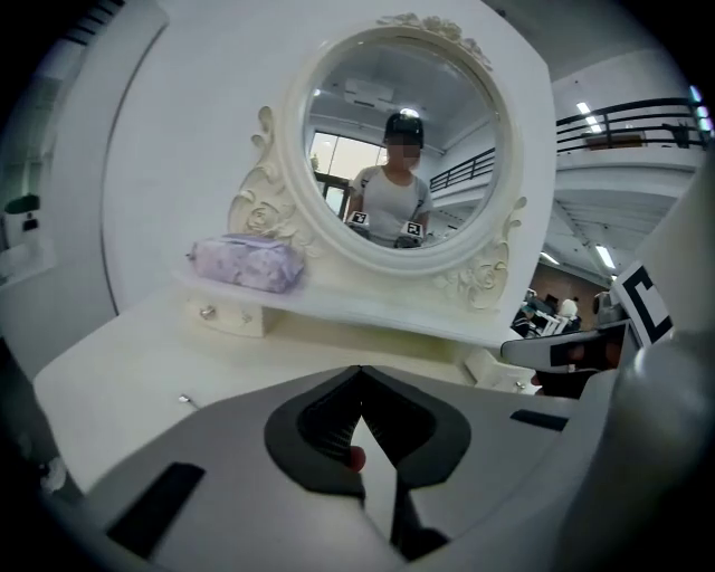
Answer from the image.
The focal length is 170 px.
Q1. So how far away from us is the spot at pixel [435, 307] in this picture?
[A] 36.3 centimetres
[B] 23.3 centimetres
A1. A

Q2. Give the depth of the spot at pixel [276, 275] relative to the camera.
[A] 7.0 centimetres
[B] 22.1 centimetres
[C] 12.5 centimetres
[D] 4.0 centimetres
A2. B

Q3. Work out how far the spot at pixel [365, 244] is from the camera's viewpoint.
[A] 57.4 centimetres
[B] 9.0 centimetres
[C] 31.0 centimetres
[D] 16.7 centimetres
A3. C

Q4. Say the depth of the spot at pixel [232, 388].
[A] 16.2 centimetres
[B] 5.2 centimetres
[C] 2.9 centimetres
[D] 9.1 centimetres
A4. A

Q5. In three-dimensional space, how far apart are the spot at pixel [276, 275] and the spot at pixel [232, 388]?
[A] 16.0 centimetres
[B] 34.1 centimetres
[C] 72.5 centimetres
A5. A

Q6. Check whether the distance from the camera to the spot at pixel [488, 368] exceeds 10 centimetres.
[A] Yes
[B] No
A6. A

